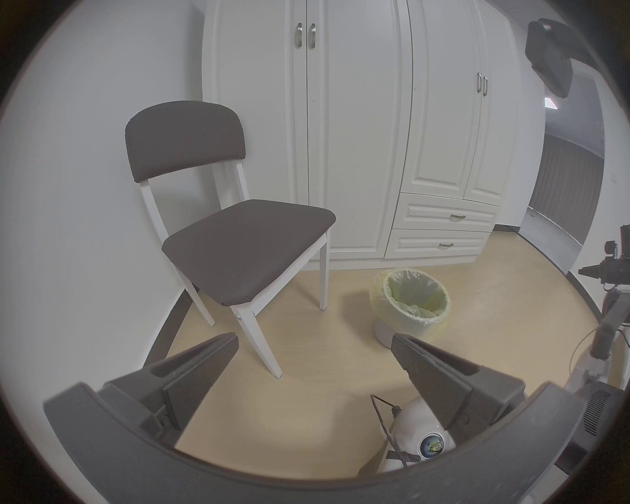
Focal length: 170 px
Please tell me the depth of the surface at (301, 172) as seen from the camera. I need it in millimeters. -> 629 mm.
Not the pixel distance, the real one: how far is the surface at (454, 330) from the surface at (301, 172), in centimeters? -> 94.8 cm.
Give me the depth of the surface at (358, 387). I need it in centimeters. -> 45.2 cm.
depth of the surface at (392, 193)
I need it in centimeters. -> 68.7 cm.
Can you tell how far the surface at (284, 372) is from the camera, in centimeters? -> 49.8 cm.
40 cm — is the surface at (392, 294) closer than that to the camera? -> Nope.
